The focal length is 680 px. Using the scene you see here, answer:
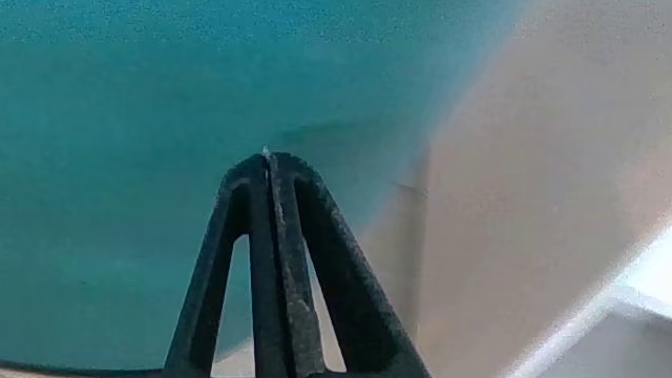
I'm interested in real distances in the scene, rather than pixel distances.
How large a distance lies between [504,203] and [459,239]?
4.54 inches

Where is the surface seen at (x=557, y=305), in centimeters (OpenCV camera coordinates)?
(17.0, 9.1, 56.5)

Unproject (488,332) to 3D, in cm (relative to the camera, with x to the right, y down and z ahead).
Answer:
(14.1, 13.5, 66.8)

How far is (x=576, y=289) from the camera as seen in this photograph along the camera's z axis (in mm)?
546

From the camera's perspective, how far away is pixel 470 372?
0.682 m

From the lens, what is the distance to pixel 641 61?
56.5cm

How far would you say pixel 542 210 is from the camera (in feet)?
2.135

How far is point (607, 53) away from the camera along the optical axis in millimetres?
624

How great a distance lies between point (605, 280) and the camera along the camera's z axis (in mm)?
516

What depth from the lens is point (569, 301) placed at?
1.797 feet

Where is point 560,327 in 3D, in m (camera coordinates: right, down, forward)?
(0.166, 0.104, 0.544)

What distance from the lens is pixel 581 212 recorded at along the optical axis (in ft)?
1.911

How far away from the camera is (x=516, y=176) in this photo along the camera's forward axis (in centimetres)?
73.6
